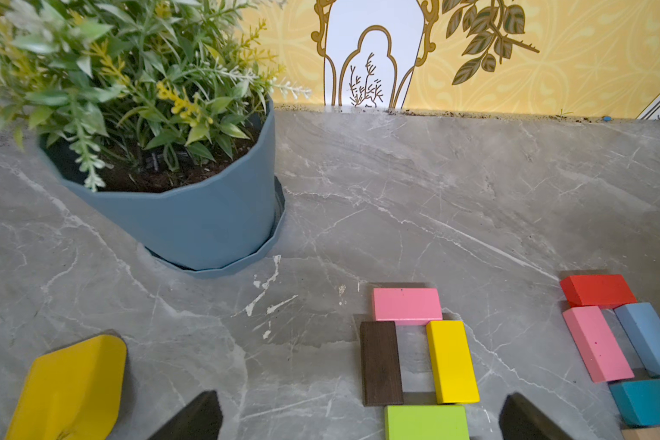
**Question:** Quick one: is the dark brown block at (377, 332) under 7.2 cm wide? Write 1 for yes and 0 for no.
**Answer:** 1

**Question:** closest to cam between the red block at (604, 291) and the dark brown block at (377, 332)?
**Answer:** the dark brown block

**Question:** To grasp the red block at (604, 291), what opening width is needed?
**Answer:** around 3.1 cm

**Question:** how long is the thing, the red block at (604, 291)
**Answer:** around 6.5 cm

